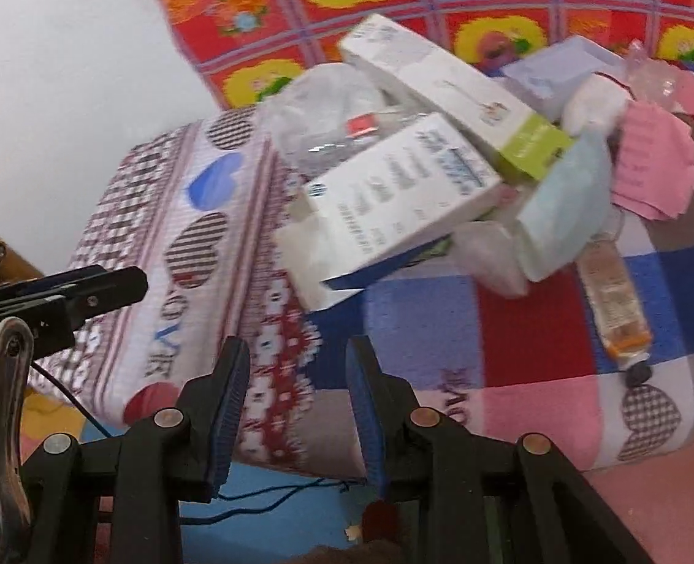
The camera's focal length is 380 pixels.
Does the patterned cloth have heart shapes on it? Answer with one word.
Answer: Yes
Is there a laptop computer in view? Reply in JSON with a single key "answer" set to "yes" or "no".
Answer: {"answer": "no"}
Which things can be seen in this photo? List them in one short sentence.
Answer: There are white printed boxes, clear plastic packaging, a pale blue-green item, pink cloth-like material, a clear tube-like item with an orange end, patterned cloths and black gripper fingers.
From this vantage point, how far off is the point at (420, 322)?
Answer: 24.0 centimeters.
